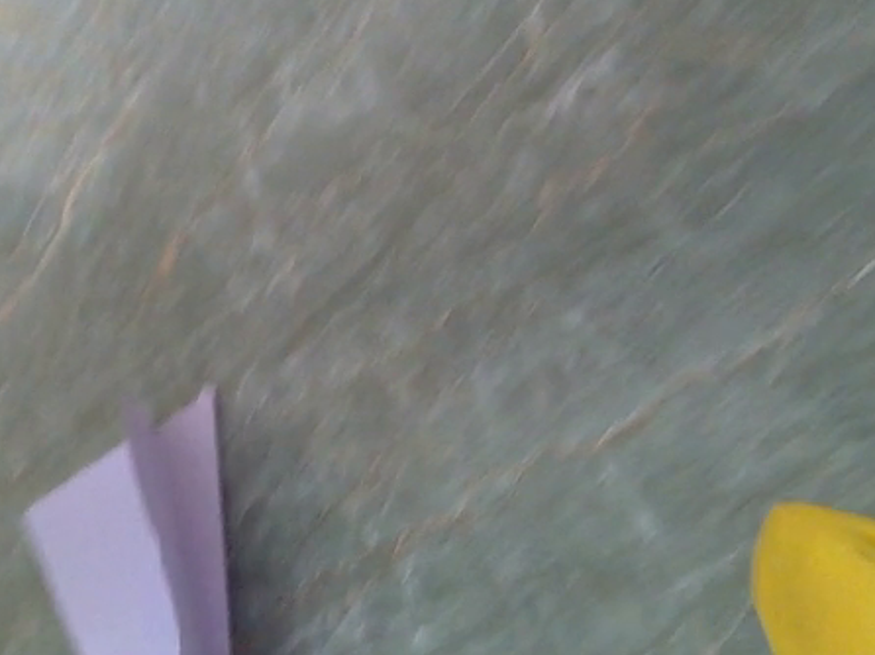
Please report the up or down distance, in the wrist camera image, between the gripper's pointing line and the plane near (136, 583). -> Down 17.9 centimeters.
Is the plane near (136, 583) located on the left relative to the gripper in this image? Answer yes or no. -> Yes.
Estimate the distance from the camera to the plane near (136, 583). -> 30.4 centimeters.
